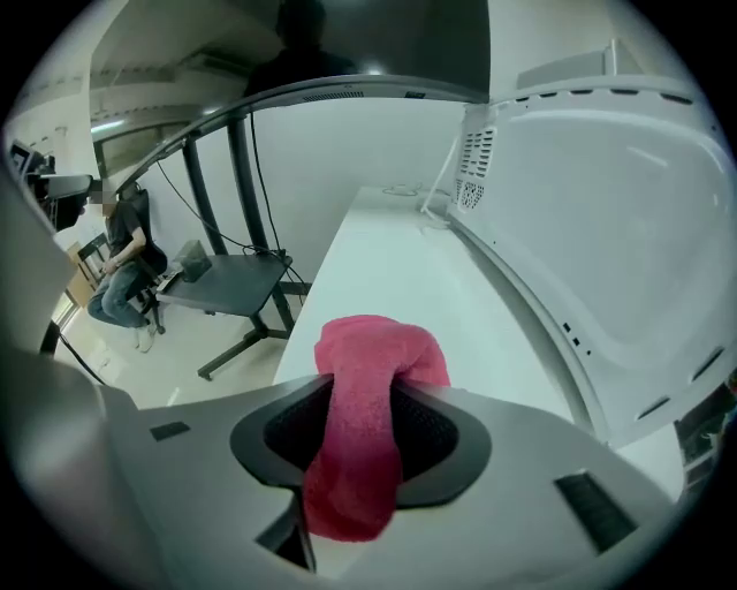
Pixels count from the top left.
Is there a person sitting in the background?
Yes, on the left side.
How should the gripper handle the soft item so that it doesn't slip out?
Pinch a thick fold of the fabric firmly and lift it slowly.
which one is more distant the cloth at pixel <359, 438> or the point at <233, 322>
The point at <233, 322>.
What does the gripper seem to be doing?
It seems to be picking up or moving a soft item over a white table.
